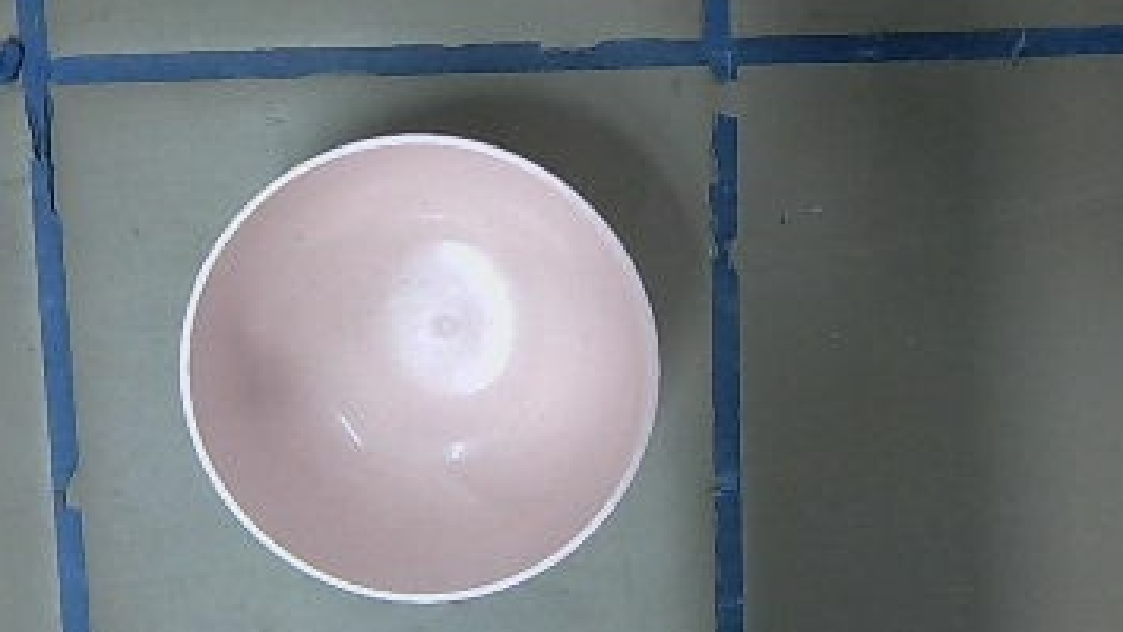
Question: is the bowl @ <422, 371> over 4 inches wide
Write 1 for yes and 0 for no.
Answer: 1

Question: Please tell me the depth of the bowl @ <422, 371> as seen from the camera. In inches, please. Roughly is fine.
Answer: 21 inches

